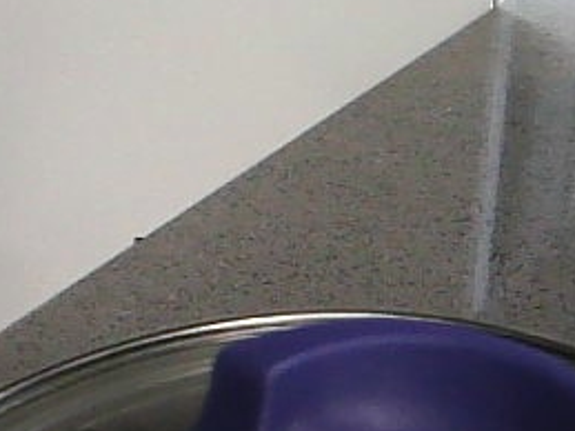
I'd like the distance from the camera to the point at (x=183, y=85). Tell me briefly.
The point at (x=183, y=85) is at a depth of 47.3 cm.
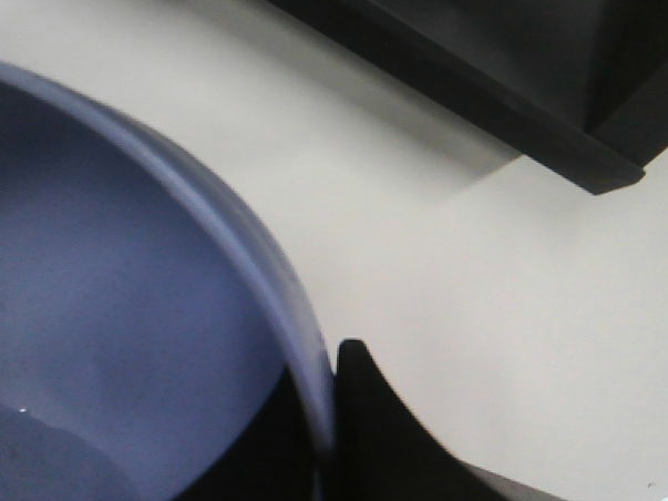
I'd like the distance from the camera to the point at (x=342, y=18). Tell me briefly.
The point at (x=342, y=18) is at a depth of 23.0 cm.
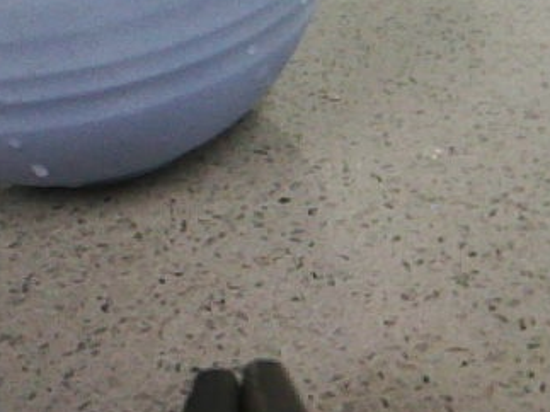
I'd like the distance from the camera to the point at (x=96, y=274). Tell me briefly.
The point at (x=96, y=274) is at a depth of 19.4 cm.
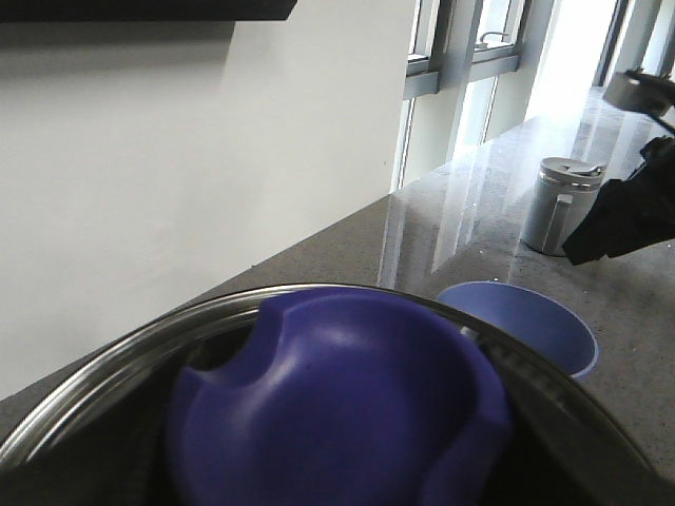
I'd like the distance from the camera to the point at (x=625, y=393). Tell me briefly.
The point at (x=625, y=393) is at a depth of 51.5 cm.
